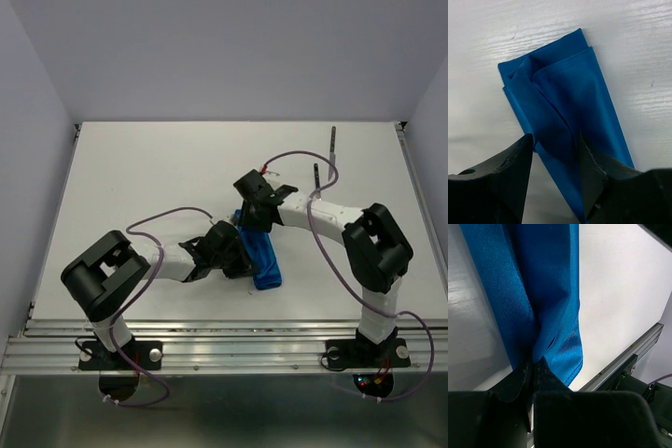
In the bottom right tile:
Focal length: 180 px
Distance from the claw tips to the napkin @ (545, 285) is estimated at 6 cm.
